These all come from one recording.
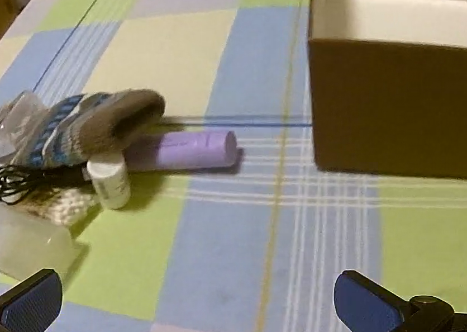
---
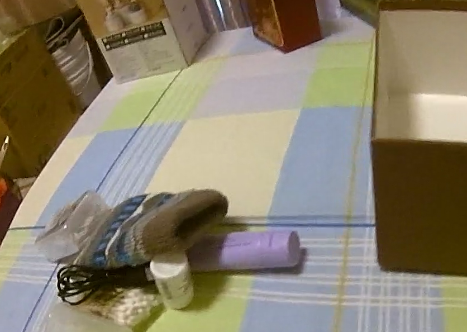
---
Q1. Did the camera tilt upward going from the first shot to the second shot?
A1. Yes

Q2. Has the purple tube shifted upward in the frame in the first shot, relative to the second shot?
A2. Yes

